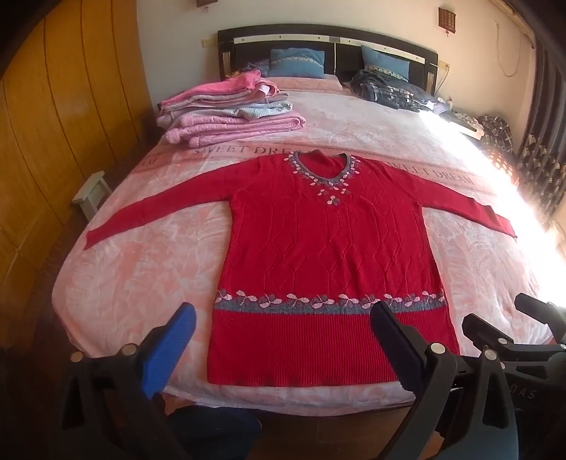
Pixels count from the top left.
Q: Estimate how far from the lens the surface at (123, 326) is.
A: Approximately 27.6 centimetres
Q: Is there a plush pink bedspread in view?
A: Yes
Q: Compare the depth of the surface at (134, 189) and the surface at (373, 369); which is closer to the camera?
A: The surface at (373, 369)
